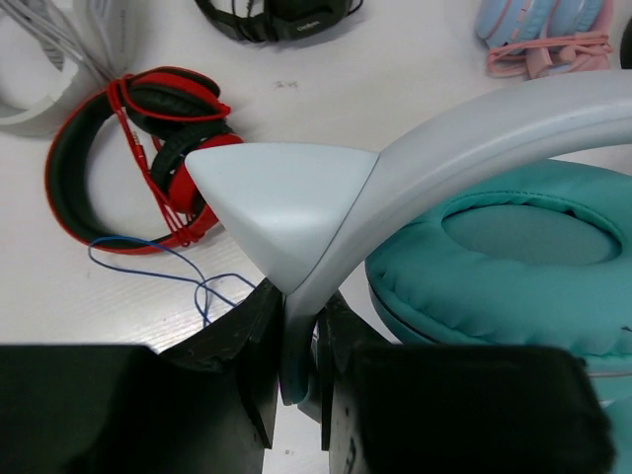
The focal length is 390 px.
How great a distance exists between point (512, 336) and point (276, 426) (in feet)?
1.029

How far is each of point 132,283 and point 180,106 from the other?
17.5 cm

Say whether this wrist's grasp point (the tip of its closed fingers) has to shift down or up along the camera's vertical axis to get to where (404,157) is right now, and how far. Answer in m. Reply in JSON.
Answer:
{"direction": "up", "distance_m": 0.036}

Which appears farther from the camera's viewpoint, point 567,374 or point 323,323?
point 323,323

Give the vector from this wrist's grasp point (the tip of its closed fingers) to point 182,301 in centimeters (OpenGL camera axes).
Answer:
(-12.3, -4.2, -22.3)

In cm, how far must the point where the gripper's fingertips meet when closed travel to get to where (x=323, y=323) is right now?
5.3

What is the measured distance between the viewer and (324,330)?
9.3 cm

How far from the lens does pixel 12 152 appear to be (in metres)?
0.390

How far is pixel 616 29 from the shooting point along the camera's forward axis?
44.7 cm

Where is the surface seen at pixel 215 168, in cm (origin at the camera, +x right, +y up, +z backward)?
(-2.7, 2.0, -10.6)

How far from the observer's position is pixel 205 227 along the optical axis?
345 millimetres

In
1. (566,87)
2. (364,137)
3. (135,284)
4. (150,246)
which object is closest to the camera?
(566,87)

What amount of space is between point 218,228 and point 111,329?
0.138 metres

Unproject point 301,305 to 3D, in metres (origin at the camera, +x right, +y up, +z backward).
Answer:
(-0.004, -0.018, -0.107)

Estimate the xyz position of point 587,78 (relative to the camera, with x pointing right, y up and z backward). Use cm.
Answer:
(5.7, 3.4, -8.1)

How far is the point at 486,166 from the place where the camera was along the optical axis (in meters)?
0.082

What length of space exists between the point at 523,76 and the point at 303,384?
1.469ft

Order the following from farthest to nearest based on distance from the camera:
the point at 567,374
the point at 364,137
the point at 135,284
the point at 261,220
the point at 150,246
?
1. the point at 364,137
2. the point at 135,284
3. the point at 150,246
4. the point at 261,220
5. the point at 567,374

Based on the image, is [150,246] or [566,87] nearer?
[566,87]

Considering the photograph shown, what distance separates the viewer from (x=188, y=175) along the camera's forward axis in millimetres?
311

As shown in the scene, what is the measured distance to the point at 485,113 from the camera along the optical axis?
0.086 meters

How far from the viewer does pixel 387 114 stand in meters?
0.416

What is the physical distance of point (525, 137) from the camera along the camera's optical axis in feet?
0.258

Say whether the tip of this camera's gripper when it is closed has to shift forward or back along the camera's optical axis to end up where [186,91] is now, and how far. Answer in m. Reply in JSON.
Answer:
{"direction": "forward", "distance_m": 0.170}

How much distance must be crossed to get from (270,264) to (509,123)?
67mm

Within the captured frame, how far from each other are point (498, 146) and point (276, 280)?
6.6 centimetres

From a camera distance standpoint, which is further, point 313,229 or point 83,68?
point 83,68
